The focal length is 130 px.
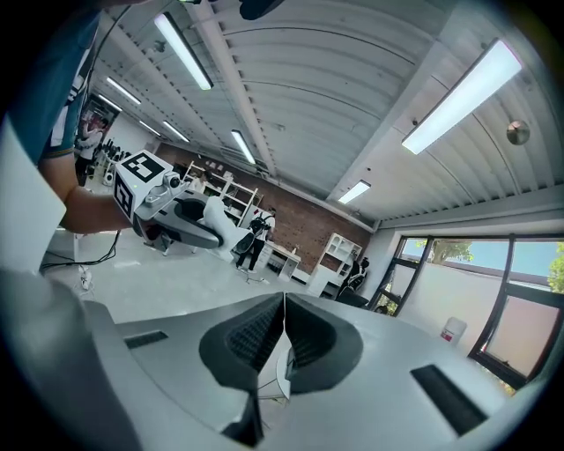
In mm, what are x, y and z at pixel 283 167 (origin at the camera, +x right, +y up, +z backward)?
(23, 1893, -4024)

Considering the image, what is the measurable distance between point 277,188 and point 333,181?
2.170m

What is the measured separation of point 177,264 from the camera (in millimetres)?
2089

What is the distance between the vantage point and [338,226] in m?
4.515

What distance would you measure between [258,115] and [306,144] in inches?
44.14

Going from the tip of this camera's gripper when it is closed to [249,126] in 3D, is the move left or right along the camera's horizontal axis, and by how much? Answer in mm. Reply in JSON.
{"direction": "left", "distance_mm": 680}

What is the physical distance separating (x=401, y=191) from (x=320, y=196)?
264.4 centimetres

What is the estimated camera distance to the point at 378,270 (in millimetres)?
3206

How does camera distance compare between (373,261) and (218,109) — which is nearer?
(218,109)

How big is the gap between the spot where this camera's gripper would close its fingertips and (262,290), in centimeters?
311.2

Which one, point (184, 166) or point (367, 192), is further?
point (184, 166)

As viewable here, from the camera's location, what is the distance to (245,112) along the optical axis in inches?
77.97

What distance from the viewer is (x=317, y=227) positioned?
459.5 cm

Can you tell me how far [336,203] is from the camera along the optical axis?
440.6 centimetres

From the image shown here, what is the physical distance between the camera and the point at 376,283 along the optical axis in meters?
3.147

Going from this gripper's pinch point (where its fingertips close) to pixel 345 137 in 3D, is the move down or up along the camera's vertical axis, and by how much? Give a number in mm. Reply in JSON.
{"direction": "up", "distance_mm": 1481}

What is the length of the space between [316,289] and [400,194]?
3.378m

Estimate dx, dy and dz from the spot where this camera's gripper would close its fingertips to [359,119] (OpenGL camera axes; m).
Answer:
(1.023, 1.487, -1.225)

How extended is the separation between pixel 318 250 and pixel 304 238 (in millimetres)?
664

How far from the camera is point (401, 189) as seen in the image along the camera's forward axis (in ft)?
6.752

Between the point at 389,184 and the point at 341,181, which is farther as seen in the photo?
the point at 341,181

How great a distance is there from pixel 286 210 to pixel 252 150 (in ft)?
7.646

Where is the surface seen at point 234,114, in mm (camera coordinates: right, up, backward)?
(-1054, 2484, -2330)

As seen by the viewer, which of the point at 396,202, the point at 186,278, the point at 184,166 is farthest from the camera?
the point at 184,166

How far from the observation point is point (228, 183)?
4328mm

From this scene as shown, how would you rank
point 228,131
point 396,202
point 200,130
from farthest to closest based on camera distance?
point 200,130 → point 228,131 → point 396,202

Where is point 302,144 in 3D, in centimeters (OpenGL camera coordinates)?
(42.0, 172.1, -250.5)
